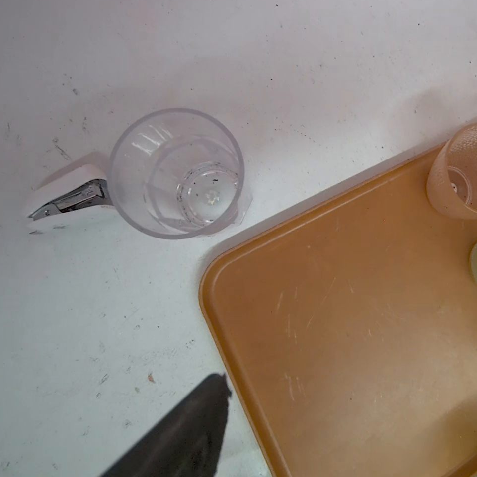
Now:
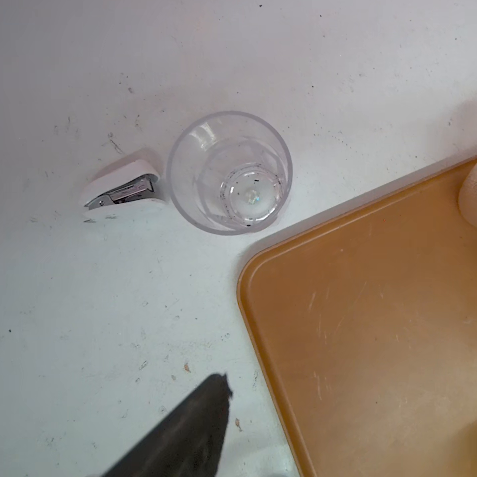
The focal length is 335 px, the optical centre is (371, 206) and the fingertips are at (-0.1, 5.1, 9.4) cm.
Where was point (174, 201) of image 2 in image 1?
[116, 207]
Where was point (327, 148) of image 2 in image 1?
[289, 142]
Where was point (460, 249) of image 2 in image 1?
[431, 239]
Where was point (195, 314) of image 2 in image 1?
[157, 322]
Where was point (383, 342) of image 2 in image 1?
[355, 337]
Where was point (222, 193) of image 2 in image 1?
[179, 195]
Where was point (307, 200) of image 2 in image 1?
[270, 197]
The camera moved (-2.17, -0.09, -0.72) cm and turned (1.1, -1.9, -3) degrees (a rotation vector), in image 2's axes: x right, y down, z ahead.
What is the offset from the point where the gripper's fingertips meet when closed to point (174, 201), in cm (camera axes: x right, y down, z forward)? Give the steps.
Same point in image 1: (116, 207)
Lens distortion: small
Corrected for the turn = (116, 207) rotated by (-1.1, 1.9, 3) degrees = (133, 201)
Disparity in x = 133 - 174 = -41 px
Pixels from centre = 133 - 371 = -238 px
Depth = (focal length * move right - pixels from centre * move ahead) / disparity = (335 * (-2.17) - (-238) * (-0.72)) / (-41) = (-726.95 - 171.36) / (-41) = -898.31 / (-41) = 21.9 cm
Right of the camera = (x - centre x) * depth / focal length = (174 - 371) * 21.9 / 335 = -12.9 cm
Down from the camera = (y - centre y) * depth / focal length = (201 - 206) * 21.9 / 335 = -0.3 cm
From the fingertips = (right, down, depth) - fingertips = (-12.9, -0.3, 21.9) - (-0.1, 5.1, 9.4) = (-12.8, -5.4, 12.5) cm
Between the fingers? no
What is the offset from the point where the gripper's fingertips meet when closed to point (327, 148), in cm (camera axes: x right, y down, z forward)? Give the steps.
Same point in image 1: (289, 142)
Lens distortion: small
Corrected for the turn = (289, 142) rotated by (-1.1, 1.9, 3) degrees = (304, 145)
Disparity in x = 304 - 327 = -23 px
Pixels from centre = 304 - 371 = -67 px
Depth = (focal length * move right - pixels from centre * move ahead) / disparity = (335 * (-2.17) - (-67) * (-0.72)) / (-23) = (-726.95 - 48.24) / (-23) = -775.19 / (-23) = 33.7 cm
Right of the camera ~ -4.5 cm
Down from the camera ~ -5.5 cm
From the fingertips = (right, down, depth) - fingertips = (-4.5, -5.5, 33.7) - (-0.1, 5.1, 9.4) = (-4.4, -10.6, 24.3) cm
Between the fingers? no
